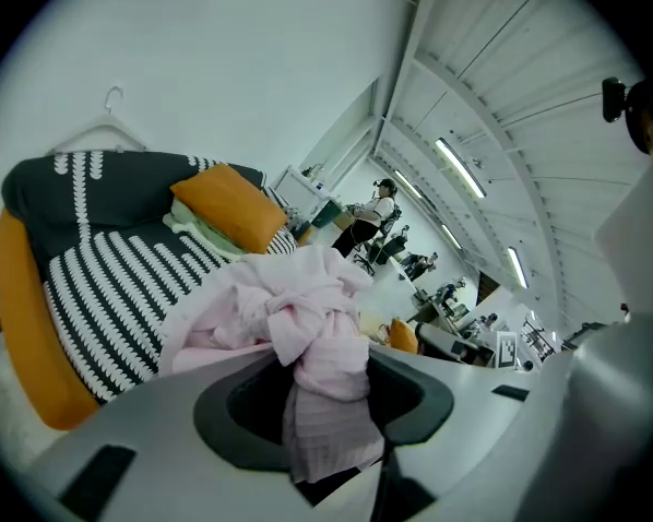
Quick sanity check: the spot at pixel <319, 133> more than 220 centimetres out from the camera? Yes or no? no
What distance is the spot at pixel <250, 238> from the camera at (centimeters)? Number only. 69
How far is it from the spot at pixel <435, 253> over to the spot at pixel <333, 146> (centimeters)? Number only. 414
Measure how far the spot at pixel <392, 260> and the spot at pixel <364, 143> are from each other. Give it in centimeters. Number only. 297
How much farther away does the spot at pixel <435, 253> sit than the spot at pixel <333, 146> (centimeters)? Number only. 185
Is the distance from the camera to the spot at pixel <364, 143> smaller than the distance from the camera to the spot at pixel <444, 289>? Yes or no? yes
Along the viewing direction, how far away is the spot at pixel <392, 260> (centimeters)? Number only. 367
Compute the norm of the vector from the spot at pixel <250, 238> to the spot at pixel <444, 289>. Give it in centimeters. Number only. 585
